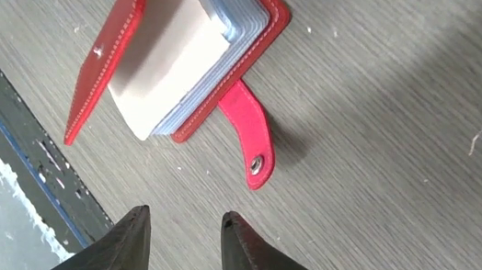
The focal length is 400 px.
Centering the tool tip on the small red leather card holder near (x=230, y=96) calls for a sideways translation of 0.9 in to the right.
Along the gripper's pointing direction, the small red leather card holder near (x=230, y=96) lies ahead of the fingertips by 3.2 in.
